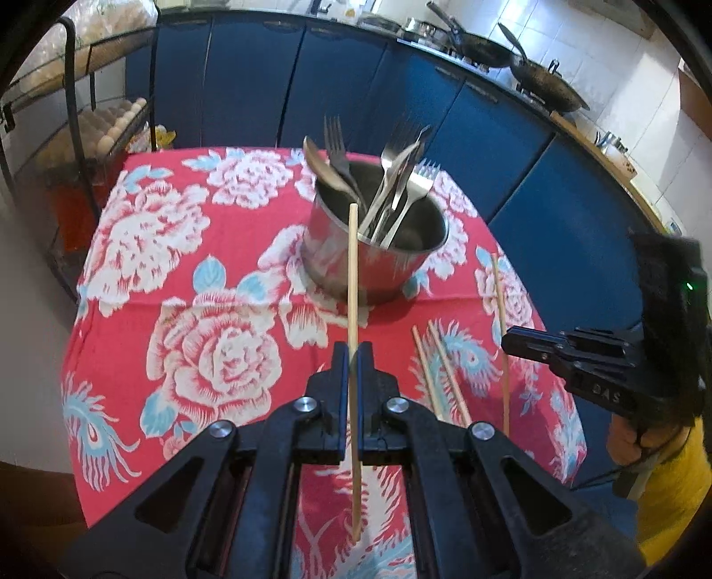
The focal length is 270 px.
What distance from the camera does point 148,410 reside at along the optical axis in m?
0.140

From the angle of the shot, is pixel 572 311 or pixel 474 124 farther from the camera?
pixel 474 124

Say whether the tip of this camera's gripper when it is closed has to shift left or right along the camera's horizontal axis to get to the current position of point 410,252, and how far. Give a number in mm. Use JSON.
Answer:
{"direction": "right", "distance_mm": 43}

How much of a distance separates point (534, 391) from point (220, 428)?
0.334 meters

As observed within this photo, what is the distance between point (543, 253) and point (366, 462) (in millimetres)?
705

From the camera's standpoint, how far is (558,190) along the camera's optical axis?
0.494 meters

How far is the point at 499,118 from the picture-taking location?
59.2 centimetres

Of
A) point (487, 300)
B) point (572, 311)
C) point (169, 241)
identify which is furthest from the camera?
point (572, 311)

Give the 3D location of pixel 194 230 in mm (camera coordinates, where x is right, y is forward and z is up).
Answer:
(-159, 241, 55)

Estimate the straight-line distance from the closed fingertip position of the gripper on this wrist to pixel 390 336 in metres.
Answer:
0.118

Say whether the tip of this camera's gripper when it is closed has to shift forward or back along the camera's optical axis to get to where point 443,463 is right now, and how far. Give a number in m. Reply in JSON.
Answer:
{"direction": "back", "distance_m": 0.076}

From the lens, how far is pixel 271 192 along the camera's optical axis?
0.306m

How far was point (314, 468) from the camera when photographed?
15.9 centimetres

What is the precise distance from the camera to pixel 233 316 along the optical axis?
0.206 metres

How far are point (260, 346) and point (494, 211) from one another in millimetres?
733

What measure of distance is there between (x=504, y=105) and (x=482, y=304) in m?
0.645

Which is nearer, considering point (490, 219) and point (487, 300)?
point (487, 300)

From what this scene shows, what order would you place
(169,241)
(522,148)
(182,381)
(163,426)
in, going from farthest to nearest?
(522,148) → (169,241) → (182,381) → (163,426)

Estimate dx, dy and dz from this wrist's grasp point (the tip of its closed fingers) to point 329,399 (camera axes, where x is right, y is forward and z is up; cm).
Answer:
(-0.7, -4.7, -0.3)

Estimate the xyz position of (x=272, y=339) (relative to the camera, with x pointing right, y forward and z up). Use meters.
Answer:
(-0.062, 0.207, -0.043)

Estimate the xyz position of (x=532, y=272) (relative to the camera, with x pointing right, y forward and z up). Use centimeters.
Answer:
(47.5, 60.5, 3.1)

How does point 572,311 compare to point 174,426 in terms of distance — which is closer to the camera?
point 174,426

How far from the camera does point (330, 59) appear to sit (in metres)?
0.885

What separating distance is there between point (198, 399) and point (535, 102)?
3.795ft

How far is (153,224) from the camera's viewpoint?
0.746ft

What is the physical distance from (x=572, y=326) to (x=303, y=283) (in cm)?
65.0

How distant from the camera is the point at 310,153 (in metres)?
0.184
